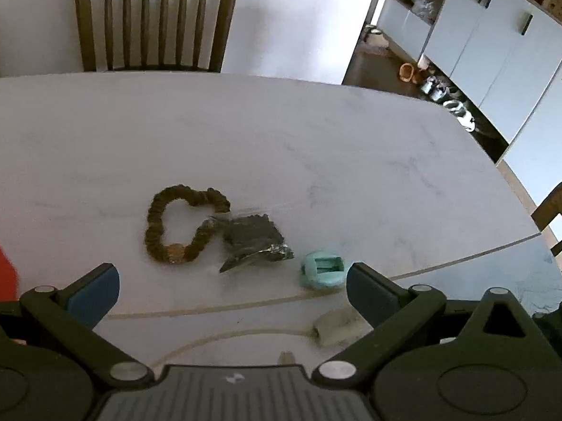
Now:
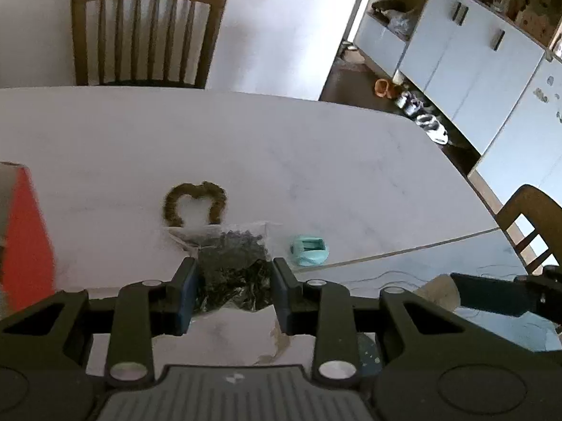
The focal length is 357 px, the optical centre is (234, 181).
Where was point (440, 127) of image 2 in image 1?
[466, 114]
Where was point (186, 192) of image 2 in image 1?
[180, 196]
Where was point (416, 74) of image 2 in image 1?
[442, 59]
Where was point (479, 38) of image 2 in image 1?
[506, 22]
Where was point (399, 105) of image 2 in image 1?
[425, 90]
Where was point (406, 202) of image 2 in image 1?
[441, 205]
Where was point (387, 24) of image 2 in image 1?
[411, 7]
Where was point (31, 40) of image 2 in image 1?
[36, 27]
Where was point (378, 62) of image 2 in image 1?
[402, 46]
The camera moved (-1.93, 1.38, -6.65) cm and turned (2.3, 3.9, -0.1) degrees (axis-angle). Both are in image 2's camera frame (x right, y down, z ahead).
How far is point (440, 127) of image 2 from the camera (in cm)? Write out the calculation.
Match in image 1: (466, 114)
Lens distortion: too large to triangulate
Depth ≈ 205.3 cm
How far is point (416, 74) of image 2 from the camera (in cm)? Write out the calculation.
Match in image 1: (442, 59)
Lens distortion: too large to triangulate
Depth ≈ 223.9 cm
